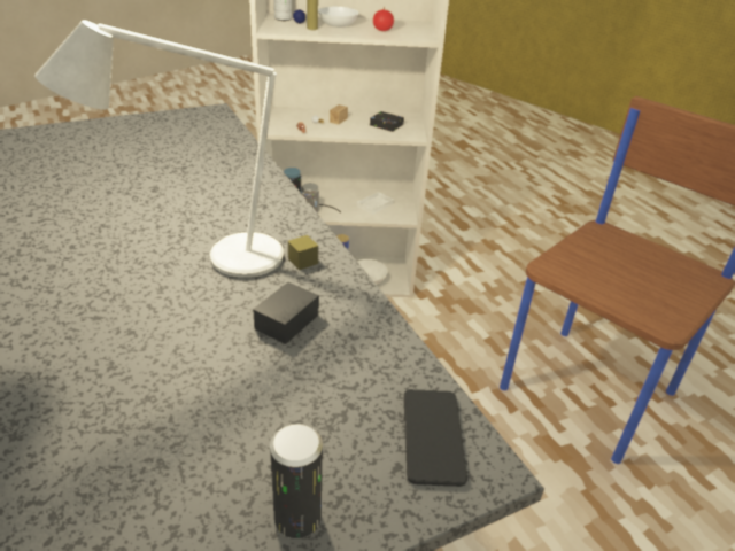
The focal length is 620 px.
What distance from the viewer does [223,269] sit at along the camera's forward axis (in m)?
1.06

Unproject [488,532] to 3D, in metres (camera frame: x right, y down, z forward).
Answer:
(0.302, 0.641, 1.547)

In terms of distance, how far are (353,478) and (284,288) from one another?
1.127 ft

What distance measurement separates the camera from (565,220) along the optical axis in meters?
2.84

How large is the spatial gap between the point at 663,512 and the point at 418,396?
1.13 meters

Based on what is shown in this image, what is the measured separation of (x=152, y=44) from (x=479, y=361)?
150.2 cm

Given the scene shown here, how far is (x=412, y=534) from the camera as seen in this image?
2.286 feet

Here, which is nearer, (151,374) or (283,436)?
(283,436)

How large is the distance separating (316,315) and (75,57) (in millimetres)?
491

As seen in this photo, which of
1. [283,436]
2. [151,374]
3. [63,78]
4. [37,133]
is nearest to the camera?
[283,436]

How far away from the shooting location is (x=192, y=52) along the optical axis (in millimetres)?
873

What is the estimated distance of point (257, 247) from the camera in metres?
1.12

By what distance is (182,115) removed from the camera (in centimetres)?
163.9

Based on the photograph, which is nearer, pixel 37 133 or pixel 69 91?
pixel 69 91

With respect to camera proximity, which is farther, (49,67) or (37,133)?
(37,133)

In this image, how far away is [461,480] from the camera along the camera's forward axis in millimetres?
749

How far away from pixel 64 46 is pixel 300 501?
632 mm

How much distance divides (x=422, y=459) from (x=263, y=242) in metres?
0.53

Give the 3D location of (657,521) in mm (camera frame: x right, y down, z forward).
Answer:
(747, 634, 1597)

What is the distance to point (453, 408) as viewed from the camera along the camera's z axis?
0.84 metres

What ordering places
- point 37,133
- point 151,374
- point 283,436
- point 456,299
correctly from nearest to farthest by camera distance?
1. point 283,436
2. point 151,374
3. point 37,133
4. point 456,299

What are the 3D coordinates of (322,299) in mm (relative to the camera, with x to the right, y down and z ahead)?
(-76, 39, 1035)

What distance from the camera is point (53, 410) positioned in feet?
2.67
